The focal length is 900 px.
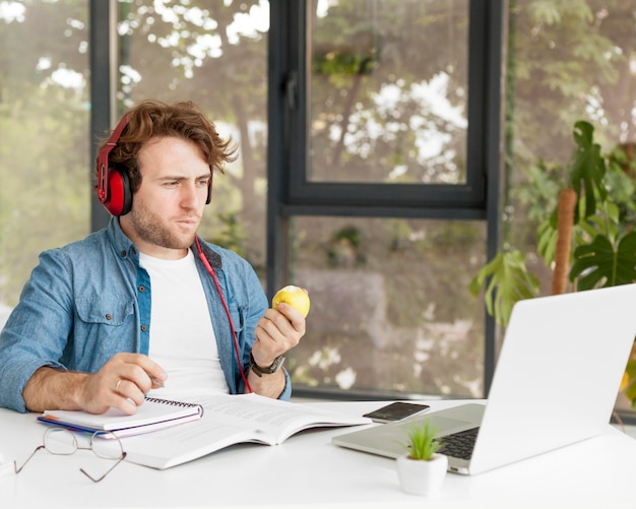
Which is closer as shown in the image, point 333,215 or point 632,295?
point 632,295

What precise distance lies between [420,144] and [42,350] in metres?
1.96

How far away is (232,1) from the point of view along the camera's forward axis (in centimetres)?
360

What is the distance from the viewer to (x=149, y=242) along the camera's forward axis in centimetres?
206

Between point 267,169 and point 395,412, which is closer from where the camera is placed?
point 395,412

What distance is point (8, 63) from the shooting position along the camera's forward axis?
383cm

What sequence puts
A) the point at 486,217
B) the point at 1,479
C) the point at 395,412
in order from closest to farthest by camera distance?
the point at 1,479 → the point at 395,412 → the point at 486,217

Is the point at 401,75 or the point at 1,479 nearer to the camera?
the point at 1,479

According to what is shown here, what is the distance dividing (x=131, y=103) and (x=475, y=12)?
1.47 meters

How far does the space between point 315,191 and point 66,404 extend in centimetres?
212

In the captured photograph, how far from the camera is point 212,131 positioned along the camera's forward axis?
7.00 ft

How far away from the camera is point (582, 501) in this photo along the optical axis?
1196mm

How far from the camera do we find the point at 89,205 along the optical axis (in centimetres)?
386

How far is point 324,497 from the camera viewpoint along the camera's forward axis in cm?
118

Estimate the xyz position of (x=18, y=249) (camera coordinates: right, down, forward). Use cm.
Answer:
(-130, -2, 390)

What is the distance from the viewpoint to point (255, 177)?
3.64 metres

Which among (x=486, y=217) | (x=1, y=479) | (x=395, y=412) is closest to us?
(x=1, y=479)

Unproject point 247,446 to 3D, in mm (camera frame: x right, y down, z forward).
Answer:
(-109, 297, 1394)

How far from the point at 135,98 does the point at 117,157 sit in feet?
5.85

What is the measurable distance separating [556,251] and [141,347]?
1.42 meters

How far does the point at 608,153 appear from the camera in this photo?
10.3 ft

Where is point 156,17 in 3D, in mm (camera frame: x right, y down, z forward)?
(-661, -972, 3693)

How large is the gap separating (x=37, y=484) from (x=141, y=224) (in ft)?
3.00
